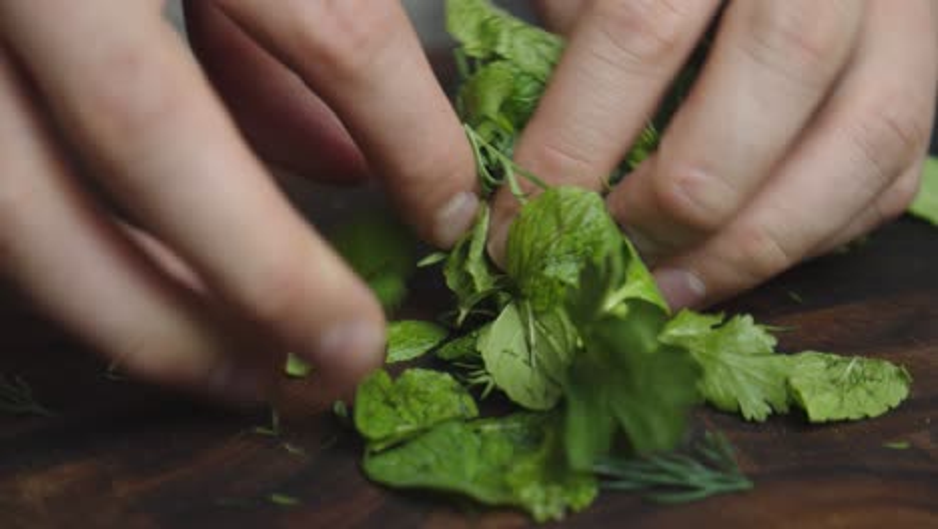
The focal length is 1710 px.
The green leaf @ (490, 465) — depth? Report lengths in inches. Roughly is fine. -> 12 inches
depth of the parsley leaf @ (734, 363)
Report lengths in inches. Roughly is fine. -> 13 inches
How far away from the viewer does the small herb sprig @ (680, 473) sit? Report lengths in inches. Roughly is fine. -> 12 inches
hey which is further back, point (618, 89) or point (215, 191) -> point (618, 89)
